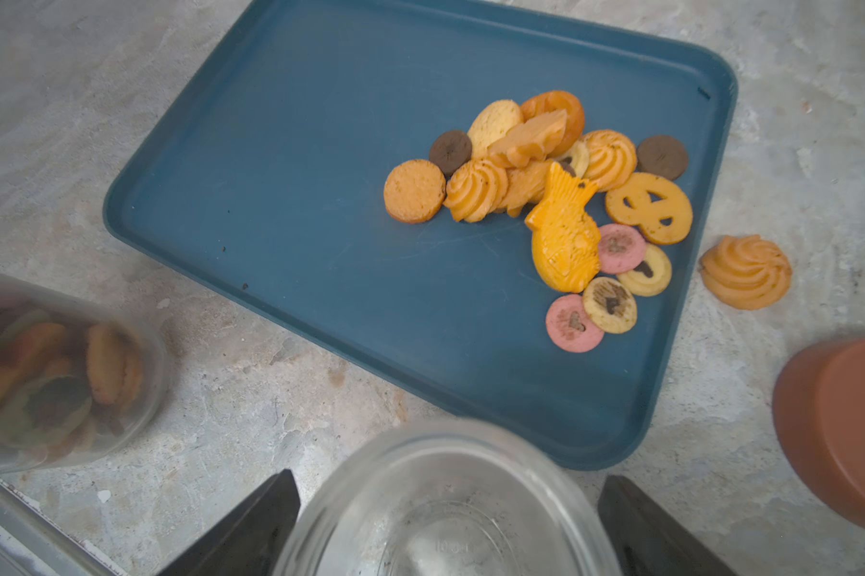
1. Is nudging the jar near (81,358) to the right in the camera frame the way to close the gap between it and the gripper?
yes
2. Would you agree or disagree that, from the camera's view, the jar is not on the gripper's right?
agree
